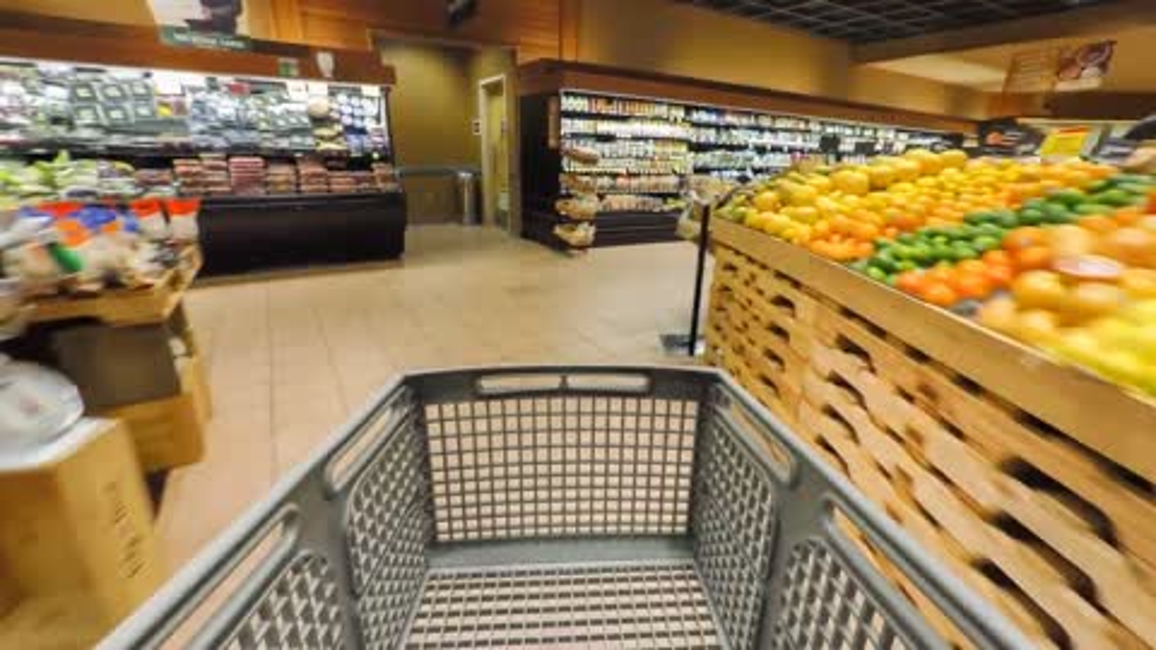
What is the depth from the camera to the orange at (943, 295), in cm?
133.7
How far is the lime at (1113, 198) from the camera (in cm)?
157.0
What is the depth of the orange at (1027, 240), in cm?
140.9
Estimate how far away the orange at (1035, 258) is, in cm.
131.2
